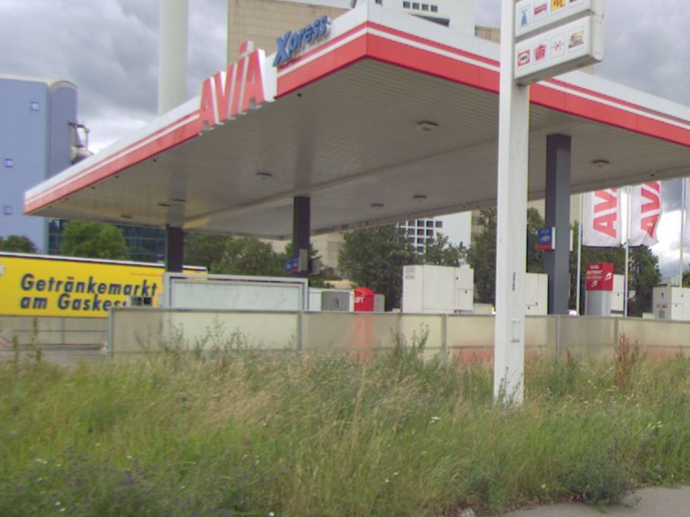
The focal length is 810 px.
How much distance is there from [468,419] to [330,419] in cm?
158

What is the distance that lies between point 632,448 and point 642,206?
32514 millimetres

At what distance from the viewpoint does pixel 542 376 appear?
429 inches

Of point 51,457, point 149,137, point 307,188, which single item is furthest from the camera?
point 307,188

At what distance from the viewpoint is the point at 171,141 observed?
19.0 metres

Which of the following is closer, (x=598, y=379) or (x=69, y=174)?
(x=598, y=379)

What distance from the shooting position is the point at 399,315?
11.4 m

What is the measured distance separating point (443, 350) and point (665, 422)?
431cm

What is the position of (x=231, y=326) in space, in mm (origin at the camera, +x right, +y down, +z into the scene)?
(-1481, 886, 11347)

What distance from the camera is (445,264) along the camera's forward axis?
13685 millimetres

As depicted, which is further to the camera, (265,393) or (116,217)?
(116,217)

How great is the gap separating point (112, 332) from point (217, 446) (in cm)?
463

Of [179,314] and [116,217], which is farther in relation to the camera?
[116,217]

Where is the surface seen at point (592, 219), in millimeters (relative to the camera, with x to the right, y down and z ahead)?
(11747, -1838, 37850)

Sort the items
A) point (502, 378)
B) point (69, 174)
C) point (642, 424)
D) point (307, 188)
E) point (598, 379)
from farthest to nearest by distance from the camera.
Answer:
point (69, 174) → point (307, 188) → point (598, 379) → point (502, 378) → point (642, 424)

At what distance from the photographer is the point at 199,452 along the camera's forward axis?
5.72 m

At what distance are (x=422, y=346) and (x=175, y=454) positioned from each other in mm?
6294

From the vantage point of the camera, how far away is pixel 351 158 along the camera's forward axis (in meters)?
19.6

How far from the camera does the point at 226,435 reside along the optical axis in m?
6.18

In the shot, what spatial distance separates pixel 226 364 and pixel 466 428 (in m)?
3.62

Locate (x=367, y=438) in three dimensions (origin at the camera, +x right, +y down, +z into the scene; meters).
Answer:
(0.18, 1.37, 6.43)

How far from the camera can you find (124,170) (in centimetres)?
2307

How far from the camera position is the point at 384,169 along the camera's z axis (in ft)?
67.2
